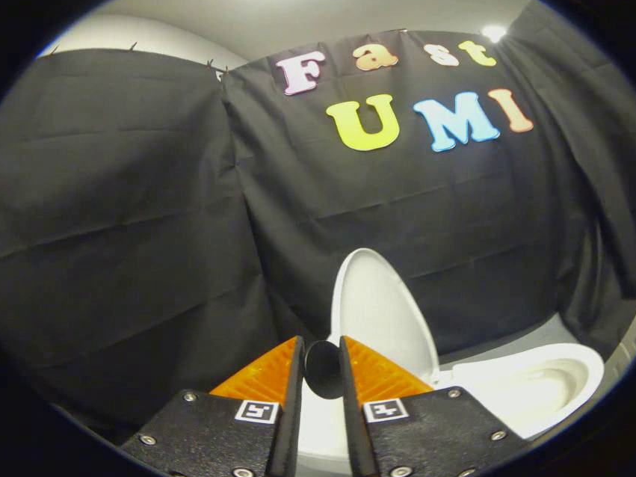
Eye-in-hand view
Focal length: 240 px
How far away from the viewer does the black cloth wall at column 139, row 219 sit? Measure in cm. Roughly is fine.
Depth: 63 centimetres.
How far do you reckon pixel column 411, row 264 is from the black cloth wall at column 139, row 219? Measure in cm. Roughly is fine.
About 108 centimetres.
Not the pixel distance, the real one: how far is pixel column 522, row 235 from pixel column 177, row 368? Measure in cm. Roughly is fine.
I'd say 155 centimetres.
